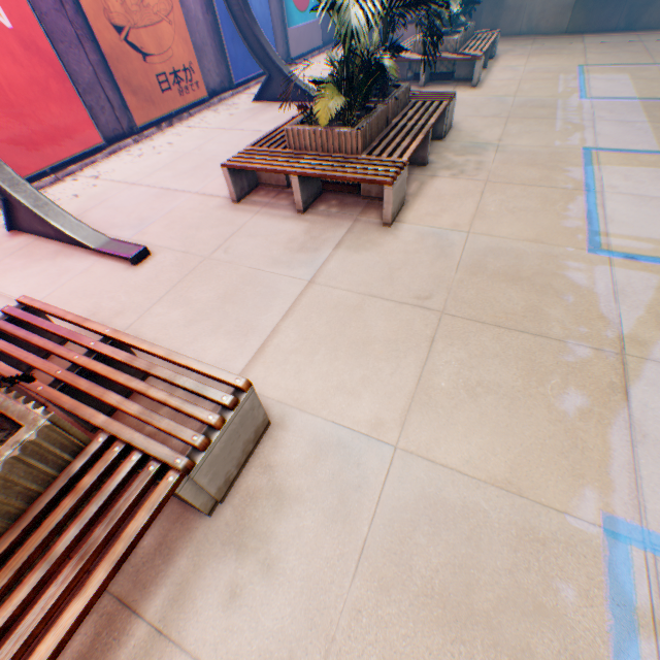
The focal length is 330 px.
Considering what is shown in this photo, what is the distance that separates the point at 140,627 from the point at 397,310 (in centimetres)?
298

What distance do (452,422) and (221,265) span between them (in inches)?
128

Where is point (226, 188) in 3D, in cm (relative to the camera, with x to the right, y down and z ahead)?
(-181, -247, 575)

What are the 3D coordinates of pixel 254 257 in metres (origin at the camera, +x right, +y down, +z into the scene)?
(-0.98, -0.94, 4.25)

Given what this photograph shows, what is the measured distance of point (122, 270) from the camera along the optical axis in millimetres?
4324

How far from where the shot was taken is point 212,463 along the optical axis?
2047 mm

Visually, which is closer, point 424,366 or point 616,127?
point 424,366

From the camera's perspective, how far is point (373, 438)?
249 cm

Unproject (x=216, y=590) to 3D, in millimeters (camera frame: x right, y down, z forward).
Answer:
(-676, 1544, 1957)

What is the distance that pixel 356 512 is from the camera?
7.11 ft

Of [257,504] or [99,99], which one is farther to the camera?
[99,99]

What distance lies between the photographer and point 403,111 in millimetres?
5719

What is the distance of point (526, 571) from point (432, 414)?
1053 mm

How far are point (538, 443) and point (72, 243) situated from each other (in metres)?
6.19

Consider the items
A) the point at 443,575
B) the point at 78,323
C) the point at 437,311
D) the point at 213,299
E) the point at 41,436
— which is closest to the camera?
the point at 41,436

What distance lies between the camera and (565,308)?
10.4 feet

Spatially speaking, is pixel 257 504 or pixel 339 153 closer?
pixel 257 504

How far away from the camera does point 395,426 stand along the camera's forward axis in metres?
2.54

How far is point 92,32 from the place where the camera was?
6.60m

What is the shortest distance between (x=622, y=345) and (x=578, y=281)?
0.87 meters

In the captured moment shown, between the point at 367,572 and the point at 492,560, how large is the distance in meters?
0.73

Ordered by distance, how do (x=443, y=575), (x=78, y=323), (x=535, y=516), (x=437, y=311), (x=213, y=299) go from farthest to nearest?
(x=213, y=299) → (x=437, y=311) → (x=78, y=323) → (x=535, y=516) → (x=443, y=575)

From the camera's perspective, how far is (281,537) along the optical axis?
2.11 metres
